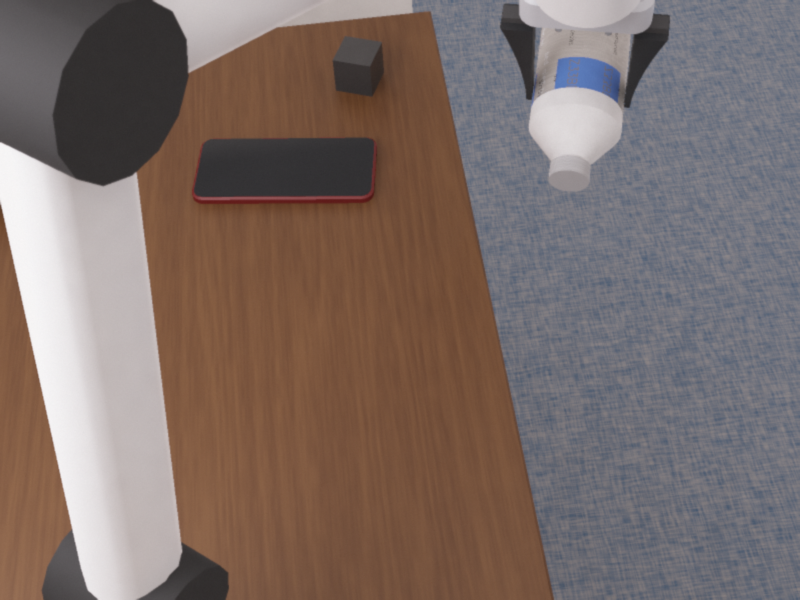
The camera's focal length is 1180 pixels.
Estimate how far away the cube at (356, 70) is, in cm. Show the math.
True size ~ 4.9 cm
Endpoints: (353, 93), (362, 39)
Size in pixels = sqrt((362 - 353)**2 + (93 - 39)**2) = 55 px
Distance from the camera = focal length * true size / size in pixels = 1180 * 4.9 / 55 = 105.1 cm
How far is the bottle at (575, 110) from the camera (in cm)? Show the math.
True size ~ 6.8 cm
Endpoints: (531, 106), (622, 115)
Size in pixels = sqrt((622 - 531)**2 + (115 - 106)**2) = 91 px
Distance from the camera = focal length * true size / size in pixels = 1180 * 6.8 / 91 = 88.2 cm
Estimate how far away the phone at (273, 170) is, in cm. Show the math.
True size ~ 15.3 cm
Endpoints: (196, 171), (375, 170)
Size in pixels = sqrt((375 - 196)**2 + (171 - 170)**2) = 179 px
Distance from the camera = focal length * true size / size in pixels = 1180 * 15.3 / 179 = 100.9 cm
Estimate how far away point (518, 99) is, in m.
2.172
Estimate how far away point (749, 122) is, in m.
2.106
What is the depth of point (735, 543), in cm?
158.9
